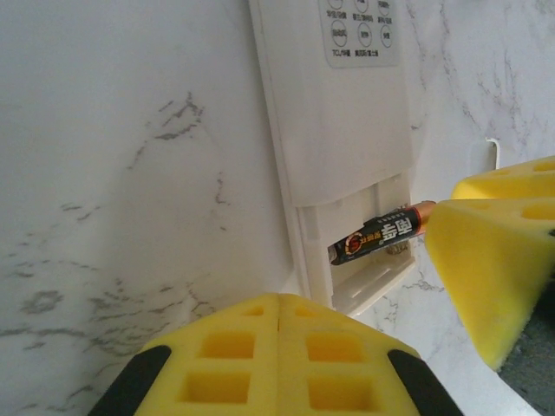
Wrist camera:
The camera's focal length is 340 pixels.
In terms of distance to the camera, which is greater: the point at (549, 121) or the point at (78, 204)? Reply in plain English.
Looking at the point at (549, 121) and the point at (78, 204), the one further back is the point at (549, 121).
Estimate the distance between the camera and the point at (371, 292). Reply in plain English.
The point at (371, 292) sits 110 mm from the camera.
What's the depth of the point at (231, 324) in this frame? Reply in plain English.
The image puts the point at (231, 324) at a depth of 72 mm.
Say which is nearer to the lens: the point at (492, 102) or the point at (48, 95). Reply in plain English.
Of the point at (492, 102) and the point at (48, 95), the one in front from the camera's view is the point at (48, 95).
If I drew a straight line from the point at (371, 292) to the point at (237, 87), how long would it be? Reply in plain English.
Measured in 3D, the distance from the point at (371, 292) to the point at (237, 87) is 75 mm.
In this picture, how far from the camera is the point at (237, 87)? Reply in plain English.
In camera coordinates, the point at (237, 87) has a depth of 86 mm.
